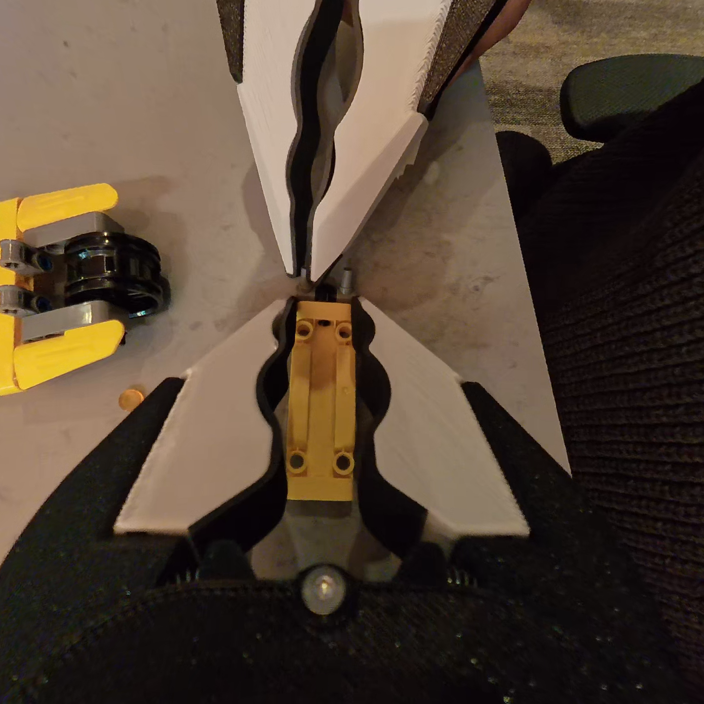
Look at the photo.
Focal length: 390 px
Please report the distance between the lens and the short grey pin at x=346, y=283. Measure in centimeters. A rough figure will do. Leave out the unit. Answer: 16
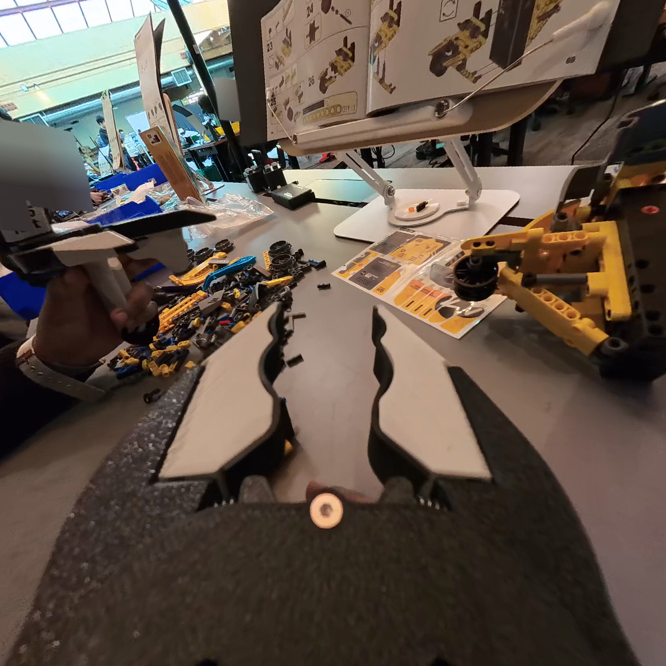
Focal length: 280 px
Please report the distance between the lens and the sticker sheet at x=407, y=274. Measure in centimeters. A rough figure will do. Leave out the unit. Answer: 31
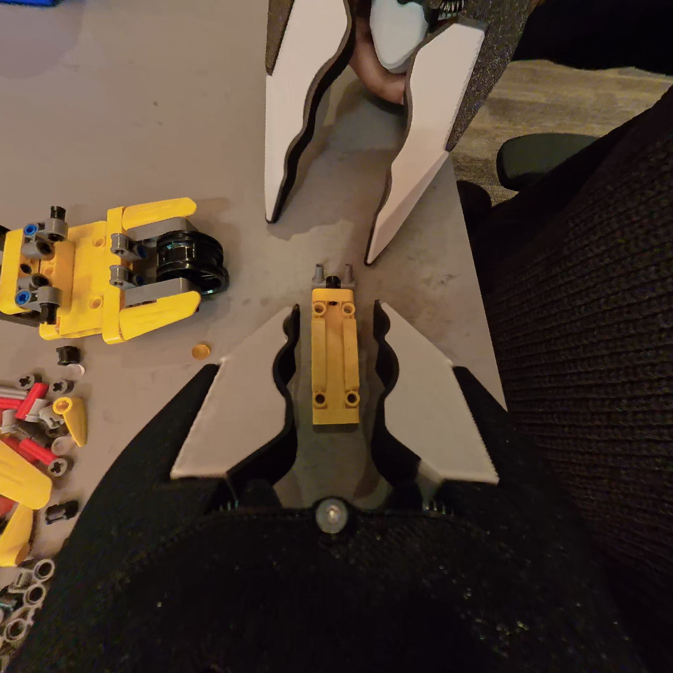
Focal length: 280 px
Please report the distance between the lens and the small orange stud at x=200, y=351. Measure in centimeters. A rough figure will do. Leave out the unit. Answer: 14
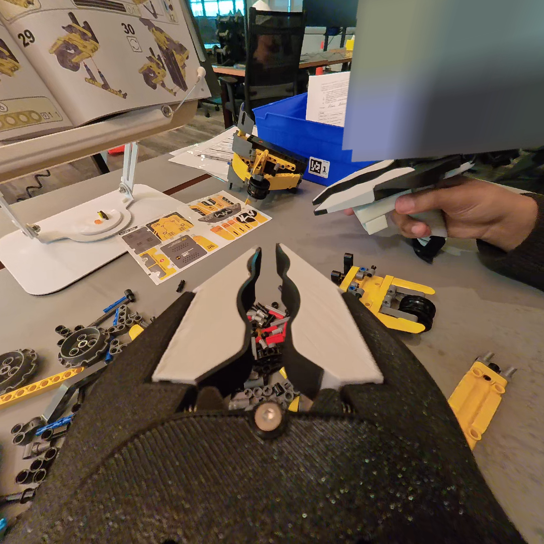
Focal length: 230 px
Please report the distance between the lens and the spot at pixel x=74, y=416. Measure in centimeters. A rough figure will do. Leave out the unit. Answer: 17
